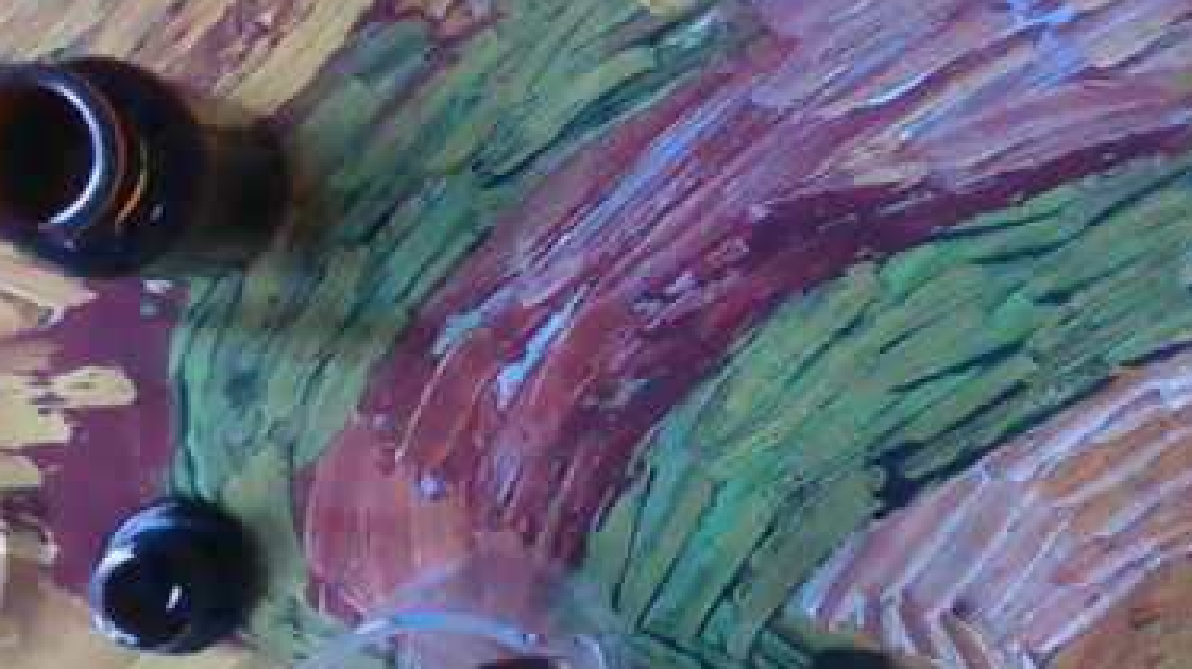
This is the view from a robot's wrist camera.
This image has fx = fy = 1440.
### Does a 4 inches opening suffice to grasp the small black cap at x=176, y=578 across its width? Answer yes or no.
yes

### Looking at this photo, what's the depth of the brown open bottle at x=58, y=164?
It's about 13.4 inches away.

